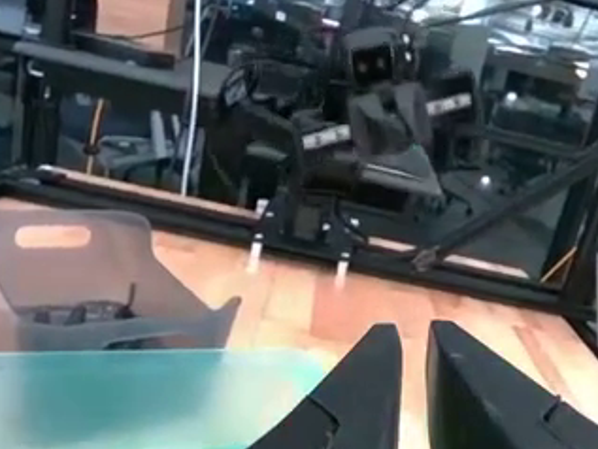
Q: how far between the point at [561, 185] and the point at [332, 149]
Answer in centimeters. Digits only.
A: 30.7
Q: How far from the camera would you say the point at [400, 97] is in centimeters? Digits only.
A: 58.1
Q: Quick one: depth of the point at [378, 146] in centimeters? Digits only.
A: 58.8
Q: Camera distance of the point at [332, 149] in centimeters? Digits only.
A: 62.4
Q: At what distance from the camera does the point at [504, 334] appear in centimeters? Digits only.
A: 66.8
